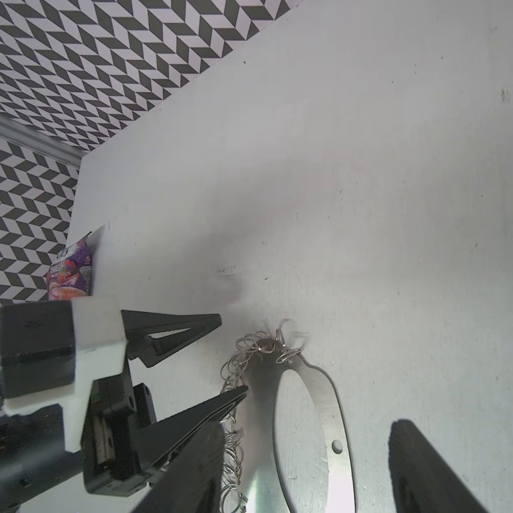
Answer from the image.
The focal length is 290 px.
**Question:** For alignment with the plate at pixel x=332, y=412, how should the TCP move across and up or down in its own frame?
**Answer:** Right: 3 centimetres, down: 10 centimetres.

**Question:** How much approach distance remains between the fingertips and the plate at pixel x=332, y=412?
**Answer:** 9 centimetres.

